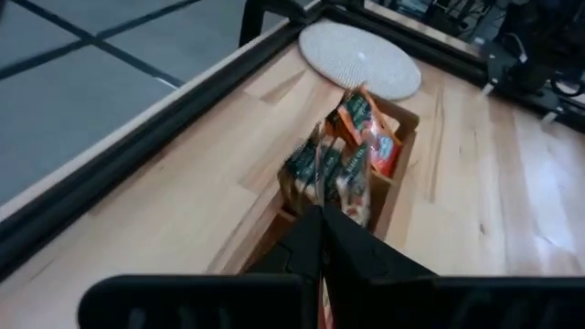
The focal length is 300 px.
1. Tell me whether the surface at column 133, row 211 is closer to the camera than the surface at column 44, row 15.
yes
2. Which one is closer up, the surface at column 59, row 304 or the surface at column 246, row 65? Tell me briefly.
The surface at column 59, row 304 sits closer.
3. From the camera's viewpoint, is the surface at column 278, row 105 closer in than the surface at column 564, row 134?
yes
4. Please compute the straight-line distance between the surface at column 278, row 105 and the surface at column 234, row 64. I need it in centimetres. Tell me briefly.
Roughly 7 centimeters.
